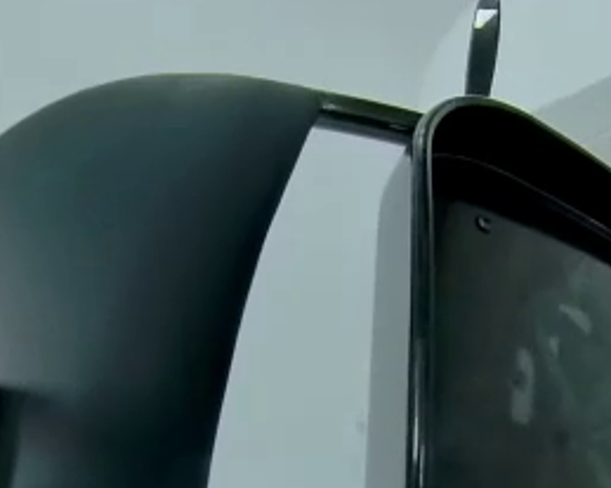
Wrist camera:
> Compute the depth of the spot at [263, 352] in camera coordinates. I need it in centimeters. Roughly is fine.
73cm
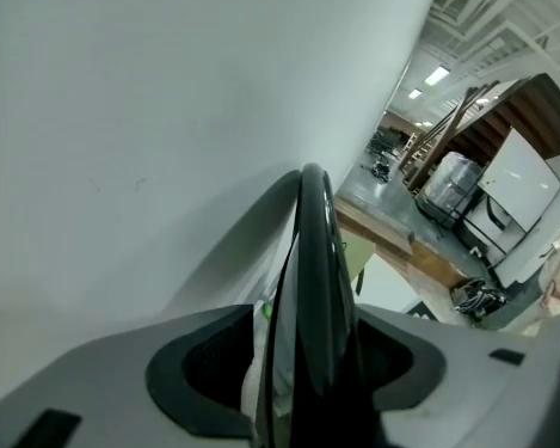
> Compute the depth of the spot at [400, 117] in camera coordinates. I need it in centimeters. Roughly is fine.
431cm
